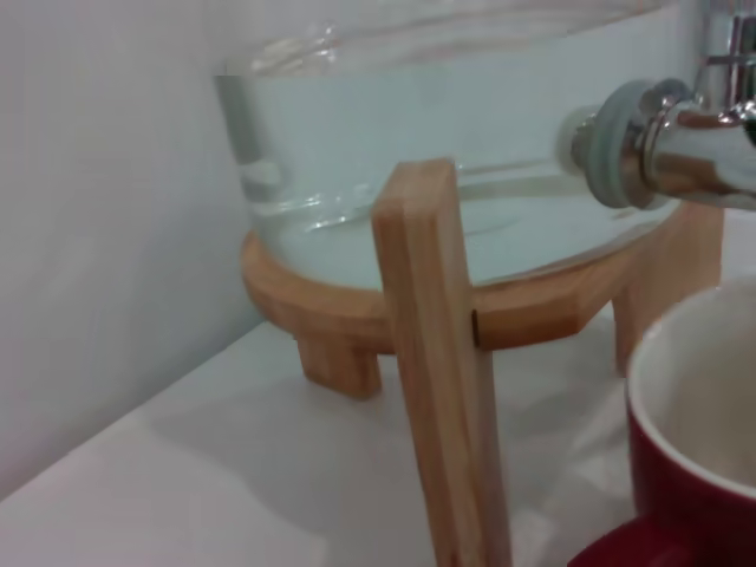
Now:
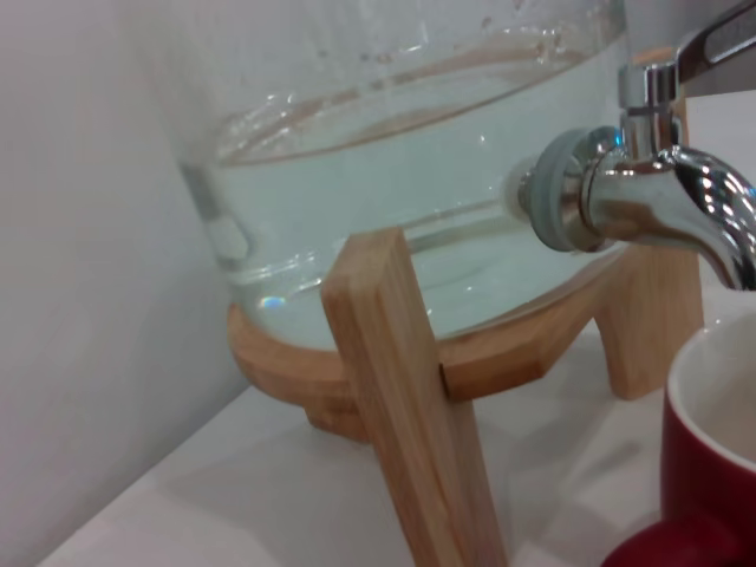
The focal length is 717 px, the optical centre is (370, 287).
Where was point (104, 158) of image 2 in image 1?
[120, 80]
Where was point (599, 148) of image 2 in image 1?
[664, 101]
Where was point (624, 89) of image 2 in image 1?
[706, 36]
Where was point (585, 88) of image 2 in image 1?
[656, 36]
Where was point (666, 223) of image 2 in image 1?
[729, 181]
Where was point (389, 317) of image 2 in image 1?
[439, 246]
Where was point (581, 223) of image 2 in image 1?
[639, 177]
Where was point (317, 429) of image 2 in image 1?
[312, 383]
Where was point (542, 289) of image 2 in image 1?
[584, 245]
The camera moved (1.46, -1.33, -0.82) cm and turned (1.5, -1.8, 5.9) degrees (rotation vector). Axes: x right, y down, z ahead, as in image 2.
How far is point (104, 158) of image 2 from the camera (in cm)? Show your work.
In image 1: (120, 80)
Lens distortion: small
Without the rotation = (120, 80) rotated by (-1.5, 1.8, -5.9) degrees = (128, 127)
Shift in y = 127 - 158 = -31 px
Pixels from centre = 127 - 287 = -160 px
Depth = (focal length * move down - pixels from centre * move ahead) / shift = (717 * (-1.33) - (-160) * (-0.82)) / (-31) = (-953.61 - 131.2) / (-31) = -1084.81 / (-31) = 35.0 cm
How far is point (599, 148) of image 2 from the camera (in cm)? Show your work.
In image 1: (664, 101)
Lens distortion: small
Without the rotation = (664, 101) rotated by (-1.5, 1.8, -5.9) degrees = (668, 88)
Shift in x = 668 - 599 = 69 px
Pixels from centre = 668 - 370 = 298 px
Depth = (focal length * move right - pixels from centre * move ahead) / shift = (717 * 1.46 - 298 * (-0.82)) / 69 = (1046.82 - (-244.36)) / 69 = 1291.18 / 69 = 18.7 cm
